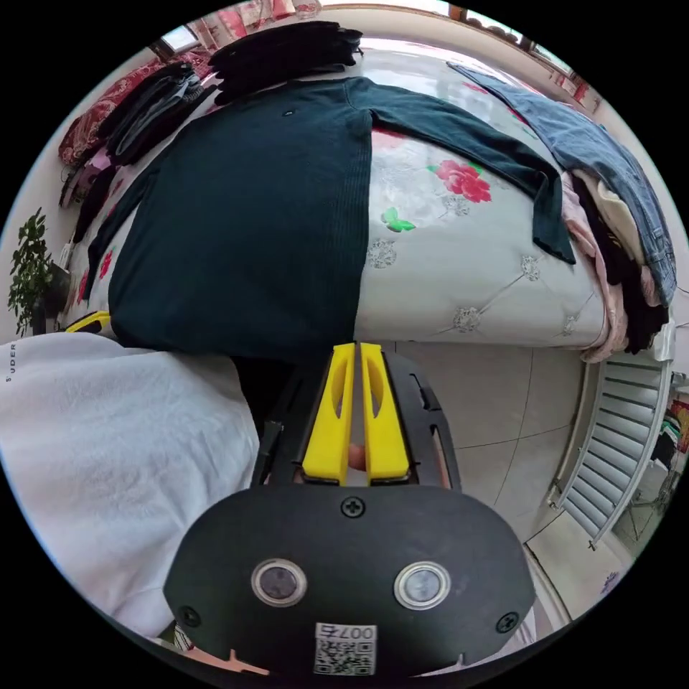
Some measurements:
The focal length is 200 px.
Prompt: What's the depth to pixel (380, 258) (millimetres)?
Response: roughly 216 millimetres

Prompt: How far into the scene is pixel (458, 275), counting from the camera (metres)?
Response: roughly 0.212 metres

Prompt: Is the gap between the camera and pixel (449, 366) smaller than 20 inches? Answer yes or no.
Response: no

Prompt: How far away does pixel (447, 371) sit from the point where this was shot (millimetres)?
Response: roughly 873 millimetres

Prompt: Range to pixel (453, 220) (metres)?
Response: roughly 0.208 metres

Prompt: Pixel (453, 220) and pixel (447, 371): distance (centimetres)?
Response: roughly 79.1 centimetres

